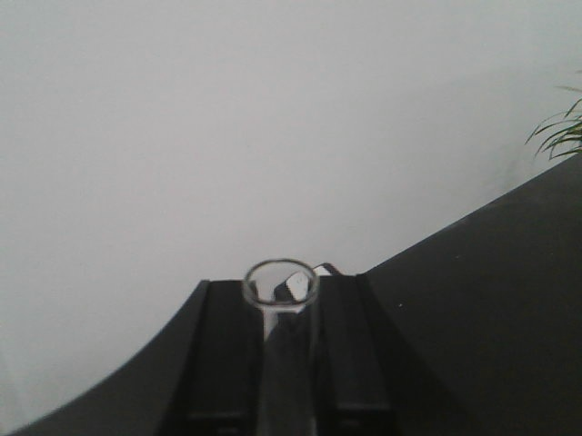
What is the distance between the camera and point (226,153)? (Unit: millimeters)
758 mm.
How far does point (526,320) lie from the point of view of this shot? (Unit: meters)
0.724 m.
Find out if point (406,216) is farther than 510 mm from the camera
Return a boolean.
True
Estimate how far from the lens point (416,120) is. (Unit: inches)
44.4 in.
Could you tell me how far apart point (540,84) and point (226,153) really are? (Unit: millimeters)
1397 mm.
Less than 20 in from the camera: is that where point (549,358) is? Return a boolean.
False
